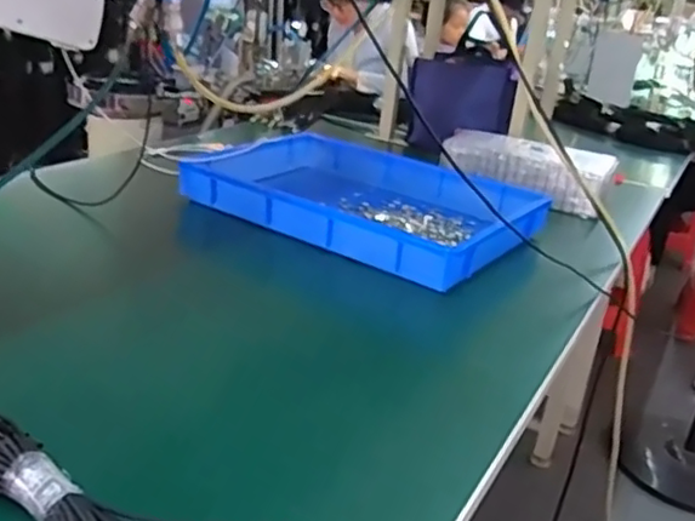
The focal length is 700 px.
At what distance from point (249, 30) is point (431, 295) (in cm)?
132.3

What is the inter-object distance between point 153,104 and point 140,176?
1.486ft

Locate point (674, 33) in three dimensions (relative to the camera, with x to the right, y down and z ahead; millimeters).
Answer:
(1052, -730, 2253)

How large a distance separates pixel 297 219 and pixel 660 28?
1.780 m

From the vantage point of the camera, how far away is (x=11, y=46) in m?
2.111

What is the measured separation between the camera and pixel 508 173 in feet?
4.403

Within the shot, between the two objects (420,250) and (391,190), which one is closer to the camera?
(420,250)

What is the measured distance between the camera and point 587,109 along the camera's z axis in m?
2.200

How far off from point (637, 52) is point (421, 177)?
4.411 feet

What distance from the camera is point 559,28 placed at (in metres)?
1.634

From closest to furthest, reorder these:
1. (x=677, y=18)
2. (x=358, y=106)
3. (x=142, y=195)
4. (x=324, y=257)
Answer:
(x=324, y=257), (x=142, y=195), (x=358, y=106), (x=677, y=18)

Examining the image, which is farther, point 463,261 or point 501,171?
point 501,171

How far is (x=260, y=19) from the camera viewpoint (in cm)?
202.5

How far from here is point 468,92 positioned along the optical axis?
1522 millimetres

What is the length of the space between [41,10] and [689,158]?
1.607 meters

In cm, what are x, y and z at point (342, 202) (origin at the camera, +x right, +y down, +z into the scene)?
(-0.9, -10.4, 126.6)

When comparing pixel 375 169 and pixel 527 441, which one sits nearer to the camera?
pixel 375 169

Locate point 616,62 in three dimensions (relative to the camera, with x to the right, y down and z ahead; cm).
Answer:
(89.7, -66.0, 233.6)

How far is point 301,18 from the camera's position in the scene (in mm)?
2053

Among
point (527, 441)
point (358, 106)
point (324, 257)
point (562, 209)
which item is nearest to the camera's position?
point (324, 257)

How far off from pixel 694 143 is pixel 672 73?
0.513 meters

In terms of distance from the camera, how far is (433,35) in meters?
1.660

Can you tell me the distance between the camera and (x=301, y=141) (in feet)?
4.560
